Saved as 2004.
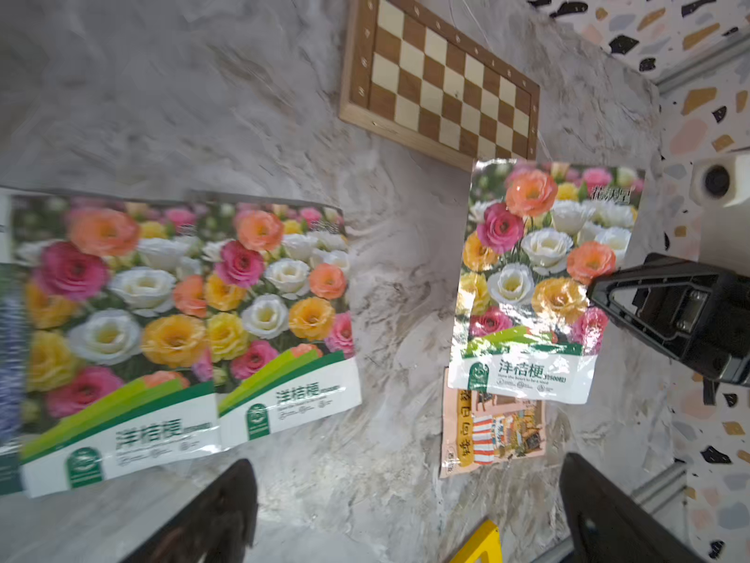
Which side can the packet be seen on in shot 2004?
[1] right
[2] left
[1] right
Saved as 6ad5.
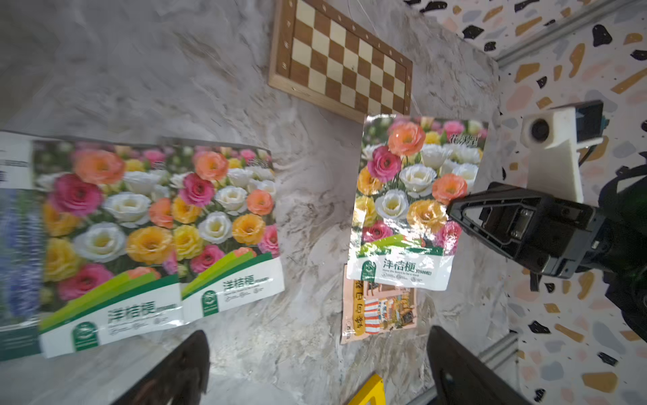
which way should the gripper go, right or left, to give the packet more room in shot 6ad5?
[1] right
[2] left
[2] left
